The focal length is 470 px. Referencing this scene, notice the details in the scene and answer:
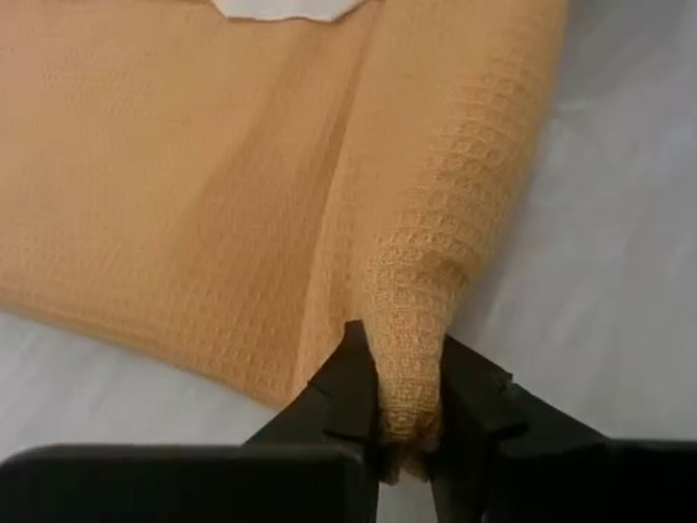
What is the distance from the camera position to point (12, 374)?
0.481 feet

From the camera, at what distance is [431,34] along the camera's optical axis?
0.129 m

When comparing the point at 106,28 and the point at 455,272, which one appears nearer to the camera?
the point at 455,272

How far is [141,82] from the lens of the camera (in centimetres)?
16.6

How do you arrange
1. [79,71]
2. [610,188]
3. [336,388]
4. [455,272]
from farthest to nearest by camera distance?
1. [79,71]
2. [610,188]
3. [455,272]
4. [336,388]

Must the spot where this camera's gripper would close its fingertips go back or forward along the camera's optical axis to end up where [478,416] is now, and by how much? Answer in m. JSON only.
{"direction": "back", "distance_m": 0.046}

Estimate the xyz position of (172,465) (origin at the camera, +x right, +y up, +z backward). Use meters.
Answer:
(-0.013, -0.015, -0.035)

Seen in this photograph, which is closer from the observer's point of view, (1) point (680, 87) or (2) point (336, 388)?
(2) point (336, 388)

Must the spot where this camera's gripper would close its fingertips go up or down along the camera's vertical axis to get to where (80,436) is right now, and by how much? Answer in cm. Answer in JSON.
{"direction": "down", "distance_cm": 3.2}

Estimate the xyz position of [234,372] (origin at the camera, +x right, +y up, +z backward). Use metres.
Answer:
(-0.032, -0.031, -0.129)

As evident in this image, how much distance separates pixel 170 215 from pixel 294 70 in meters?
0.063

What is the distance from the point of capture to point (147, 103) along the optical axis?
16.3 cm

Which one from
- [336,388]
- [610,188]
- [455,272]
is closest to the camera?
[336,388]

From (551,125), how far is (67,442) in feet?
0.566

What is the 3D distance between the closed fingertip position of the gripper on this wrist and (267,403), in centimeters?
4.1

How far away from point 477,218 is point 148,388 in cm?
10.4

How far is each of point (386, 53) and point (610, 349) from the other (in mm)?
102

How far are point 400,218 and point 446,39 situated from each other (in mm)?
56

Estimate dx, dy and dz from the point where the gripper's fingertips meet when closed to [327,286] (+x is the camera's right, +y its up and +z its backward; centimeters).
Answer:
(-1.5, 1.3, -1.8)

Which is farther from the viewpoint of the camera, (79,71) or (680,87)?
(79,71)

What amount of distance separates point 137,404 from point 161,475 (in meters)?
0.115

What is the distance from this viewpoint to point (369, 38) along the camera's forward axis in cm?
15.3

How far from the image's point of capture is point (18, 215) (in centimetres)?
15.2

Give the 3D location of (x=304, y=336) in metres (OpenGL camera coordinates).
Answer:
(-0.012, -0.021, -0.129)

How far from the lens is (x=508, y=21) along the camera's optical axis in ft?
0.380

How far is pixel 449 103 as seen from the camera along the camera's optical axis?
109 mm

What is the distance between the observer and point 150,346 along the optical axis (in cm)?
13.7
